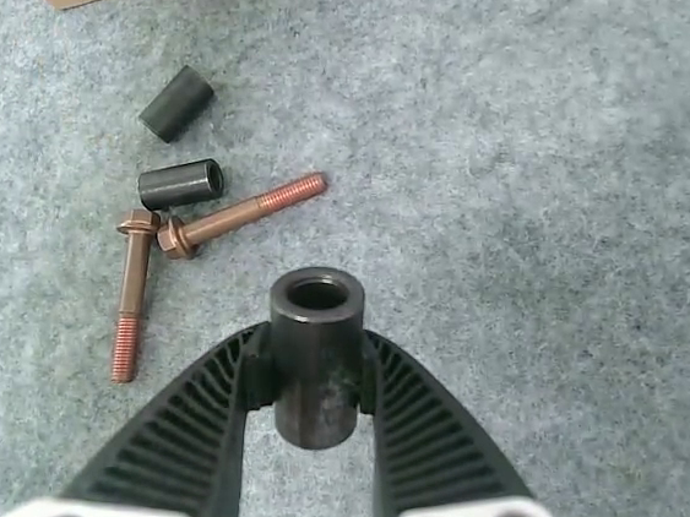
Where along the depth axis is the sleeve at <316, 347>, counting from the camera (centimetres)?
About 10.9cm.
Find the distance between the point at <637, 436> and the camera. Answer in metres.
About 0.189m.
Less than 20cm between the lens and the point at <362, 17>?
No.
